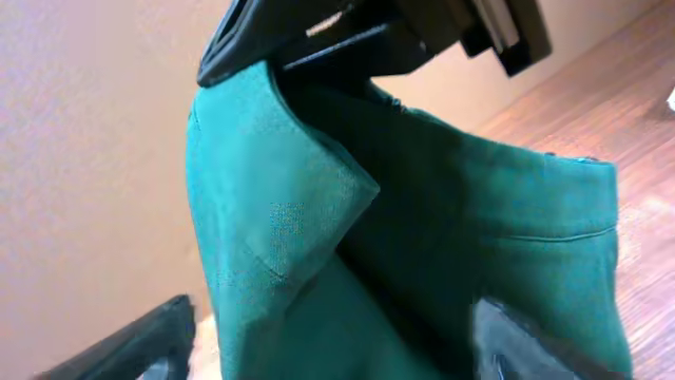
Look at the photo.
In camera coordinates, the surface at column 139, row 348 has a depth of 6.9 cm.
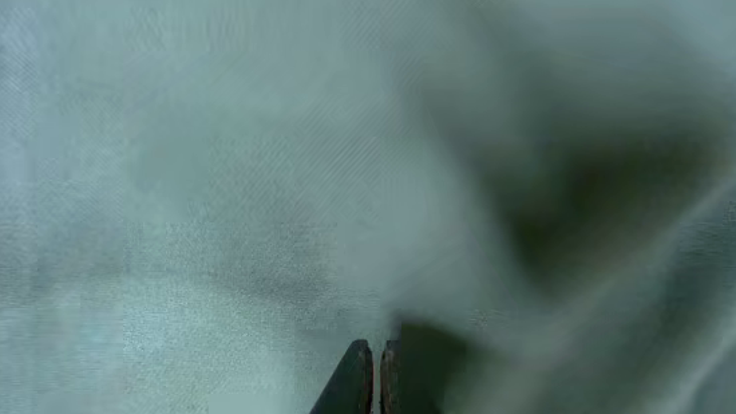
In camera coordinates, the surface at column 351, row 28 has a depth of 11.1 cm.
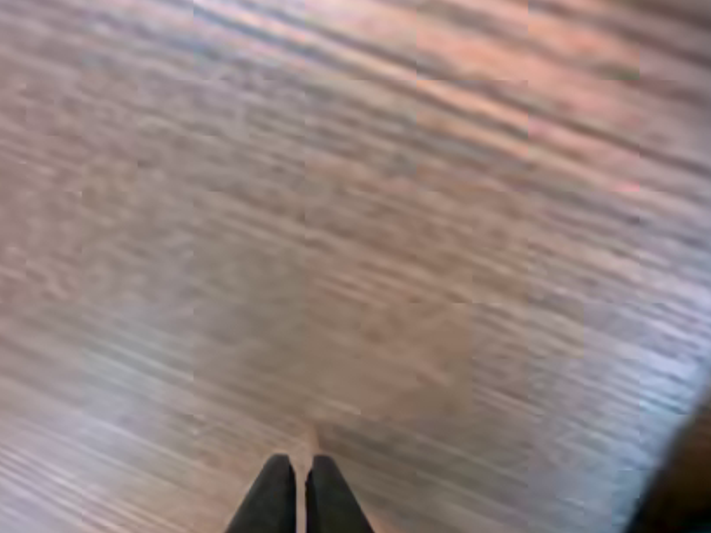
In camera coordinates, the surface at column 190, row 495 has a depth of 12.6 cm.
